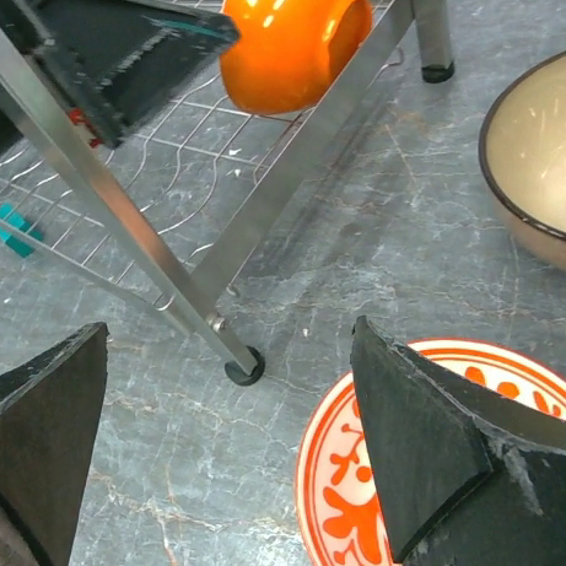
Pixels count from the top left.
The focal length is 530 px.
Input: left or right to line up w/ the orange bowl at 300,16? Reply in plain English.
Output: Relative to the gripper, the orange bowl at 300,16 is on the right.
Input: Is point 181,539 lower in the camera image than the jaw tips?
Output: Yes.
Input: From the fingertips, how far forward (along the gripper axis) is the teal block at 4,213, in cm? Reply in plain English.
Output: Ignoring sideways offset, the teal block at 4,213 is ahead of the fingertips along the approach axis by 26.6 cm.
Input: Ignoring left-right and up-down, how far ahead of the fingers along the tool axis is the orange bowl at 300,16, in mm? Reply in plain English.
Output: The remaining forward travel before the fingers are even with the orange bowl at 300,16 is 216 mm.
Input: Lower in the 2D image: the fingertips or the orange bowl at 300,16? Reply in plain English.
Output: The fingertips are lower in the 2D image.
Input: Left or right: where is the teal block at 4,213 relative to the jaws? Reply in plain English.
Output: Compared with the jaws, the teal block at 4,213 is off to the left.
